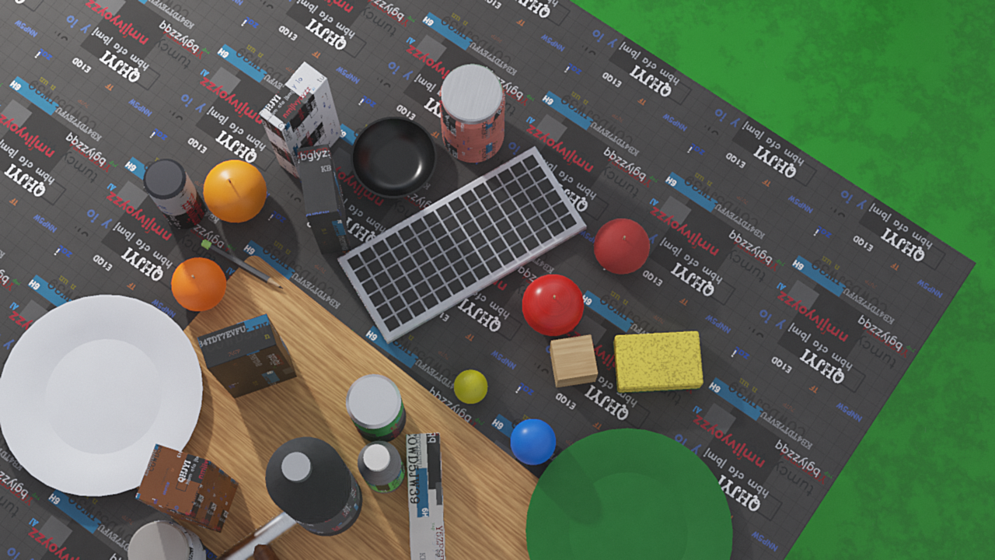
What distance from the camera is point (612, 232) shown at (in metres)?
1.903

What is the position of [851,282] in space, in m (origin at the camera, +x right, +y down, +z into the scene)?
(0.461, 0.004, 1.953)

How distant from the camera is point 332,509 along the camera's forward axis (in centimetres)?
166.6

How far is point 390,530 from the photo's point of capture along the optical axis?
6.127 ft

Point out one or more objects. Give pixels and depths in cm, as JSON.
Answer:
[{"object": "bottle", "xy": [381, 467], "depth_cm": 175.1}, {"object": "ball", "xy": [470, 386], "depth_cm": 187.2}]

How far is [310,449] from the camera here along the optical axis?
1628 mm

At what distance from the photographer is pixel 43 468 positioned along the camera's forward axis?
6.134 ft

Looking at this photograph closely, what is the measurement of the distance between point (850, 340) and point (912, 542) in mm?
882

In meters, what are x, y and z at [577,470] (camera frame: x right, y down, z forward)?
(0.101, 0.239, 1.877)

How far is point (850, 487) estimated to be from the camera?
2697 millimetres

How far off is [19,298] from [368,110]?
51.8 centimetres

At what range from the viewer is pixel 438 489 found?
6.044 ft

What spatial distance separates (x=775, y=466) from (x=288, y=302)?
0.658 m

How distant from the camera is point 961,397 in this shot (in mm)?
2740

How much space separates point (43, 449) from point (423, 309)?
0.508 metres
